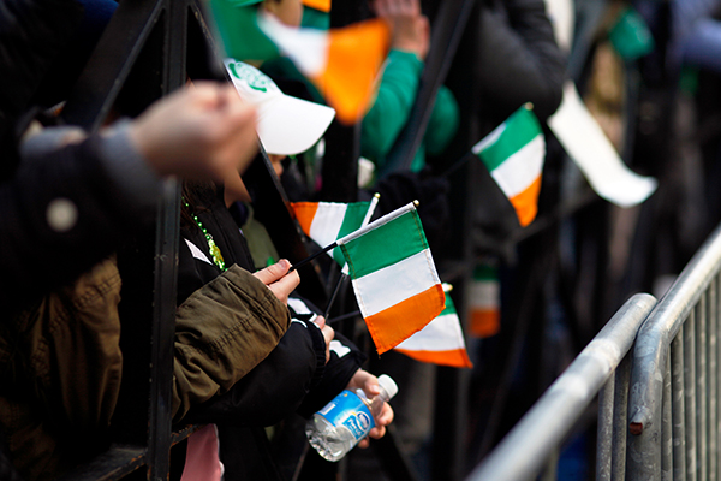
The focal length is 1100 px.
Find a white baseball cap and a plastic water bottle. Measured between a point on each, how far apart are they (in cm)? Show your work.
White baseball cap: pixel (279, 112), depth ≈ 200.8 cm
Plastic water bottle: pixel (346, 420), depth ≈ 184.8 cm
Difference in the image plane ≈ 55.1 cm
Depth difference = 200.8 − 184.8 = 16.0 cm
Straight-line distance = √(difference in the image plane² + depth difference²) = √(55.1² + 16.0²) = 57.4 cm
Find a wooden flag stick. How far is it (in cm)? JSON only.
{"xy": [343, 273], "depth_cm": 196.3}
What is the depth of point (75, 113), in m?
1.52
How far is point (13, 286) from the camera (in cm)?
130.1
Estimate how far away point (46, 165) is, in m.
1.28
